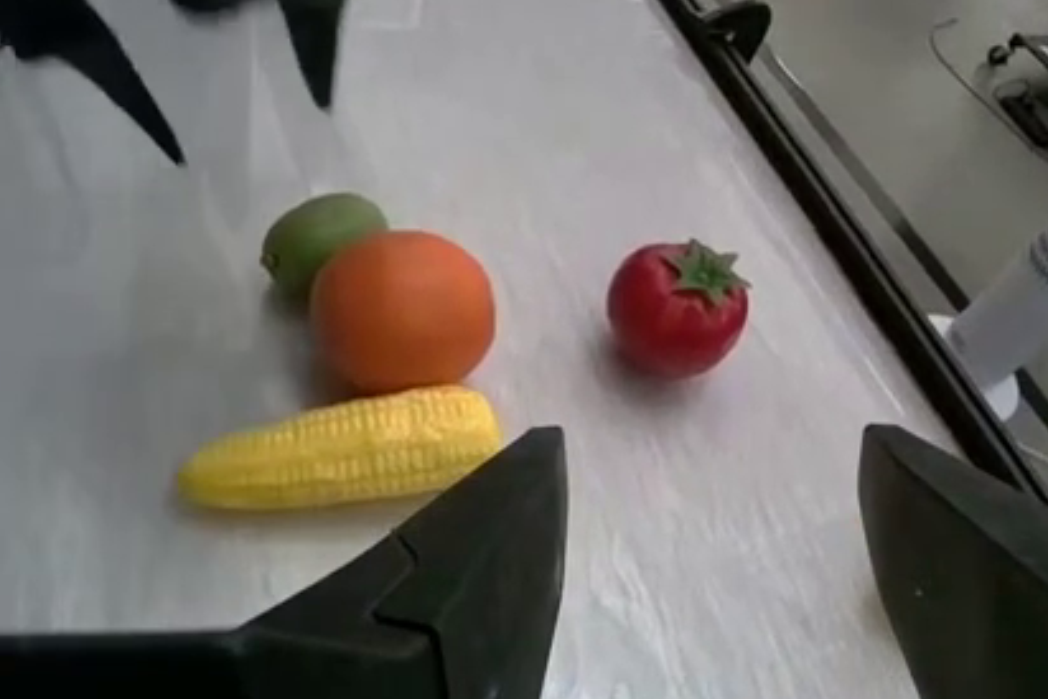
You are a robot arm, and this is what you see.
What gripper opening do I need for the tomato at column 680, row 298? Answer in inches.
approximately 2.7in
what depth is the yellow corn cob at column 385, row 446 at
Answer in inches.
approximately 12.4in
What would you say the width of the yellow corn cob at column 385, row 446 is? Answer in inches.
approximately 1.4in
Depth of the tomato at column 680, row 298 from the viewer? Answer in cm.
approximately 40.0cm
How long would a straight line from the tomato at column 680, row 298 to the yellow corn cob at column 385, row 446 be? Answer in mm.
approximately 156mm
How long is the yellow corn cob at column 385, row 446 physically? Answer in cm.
approximately 11.9cm
